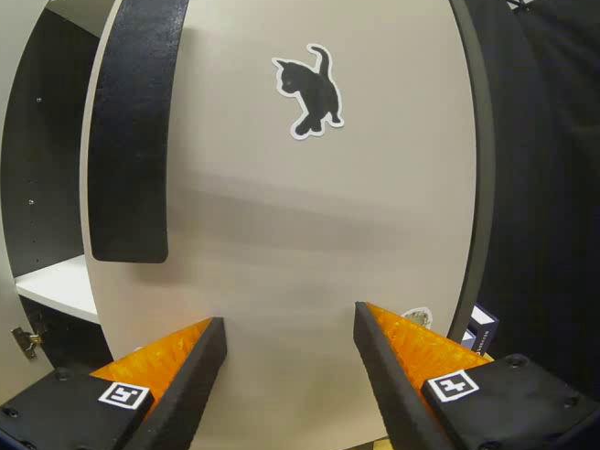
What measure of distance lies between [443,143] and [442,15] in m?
0.120

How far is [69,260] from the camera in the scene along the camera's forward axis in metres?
0.348

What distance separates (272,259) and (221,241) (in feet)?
0.093

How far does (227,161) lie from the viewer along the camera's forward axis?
136mm

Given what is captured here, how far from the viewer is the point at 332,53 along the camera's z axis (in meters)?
0.136

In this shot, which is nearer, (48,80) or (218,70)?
(218,70)

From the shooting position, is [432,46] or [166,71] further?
[432,46]

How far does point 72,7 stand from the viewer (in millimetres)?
196

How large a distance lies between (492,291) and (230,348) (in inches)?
31.42

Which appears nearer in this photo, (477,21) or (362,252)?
(362,252)

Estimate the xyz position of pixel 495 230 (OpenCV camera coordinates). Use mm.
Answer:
(520, 33, 653)

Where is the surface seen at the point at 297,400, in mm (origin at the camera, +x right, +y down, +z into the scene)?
(1, 148, 179)

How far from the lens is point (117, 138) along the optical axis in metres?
0.097

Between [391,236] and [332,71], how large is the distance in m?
0.112

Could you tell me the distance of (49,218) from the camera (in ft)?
0.995

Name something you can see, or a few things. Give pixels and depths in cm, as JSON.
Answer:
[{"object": "small dark box", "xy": [481, 321], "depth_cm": 34.5}, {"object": "cat sticker", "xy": [310, 98], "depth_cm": 13.9}, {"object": "long black handle", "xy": [133, 120], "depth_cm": 9.7}]

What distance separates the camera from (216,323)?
0.471 ft

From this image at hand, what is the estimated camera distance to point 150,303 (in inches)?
5.55
